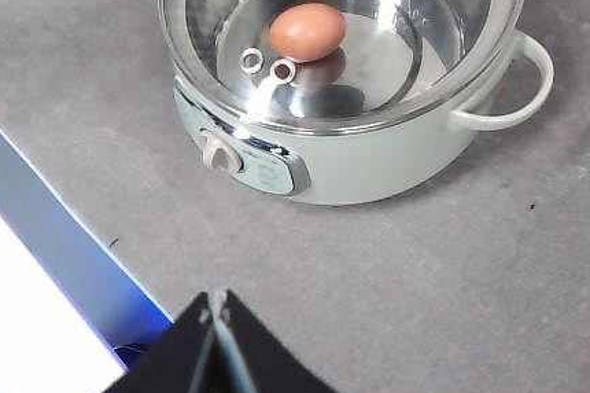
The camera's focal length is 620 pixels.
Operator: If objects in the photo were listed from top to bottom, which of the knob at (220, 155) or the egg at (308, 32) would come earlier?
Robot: the egg
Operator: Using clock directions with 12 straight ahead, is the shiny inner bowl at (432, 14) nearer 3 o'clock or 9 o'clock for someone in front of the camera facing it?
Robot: 9 o'clock
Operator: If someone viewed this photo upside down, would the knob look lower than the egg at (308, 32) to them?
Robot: no
